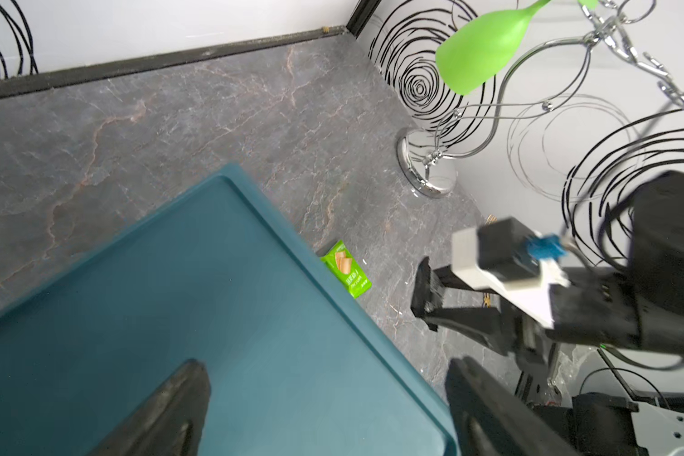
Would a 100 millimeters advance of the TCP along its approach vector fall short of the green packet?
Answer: Yes.
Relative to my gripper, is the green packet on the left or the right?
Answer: right
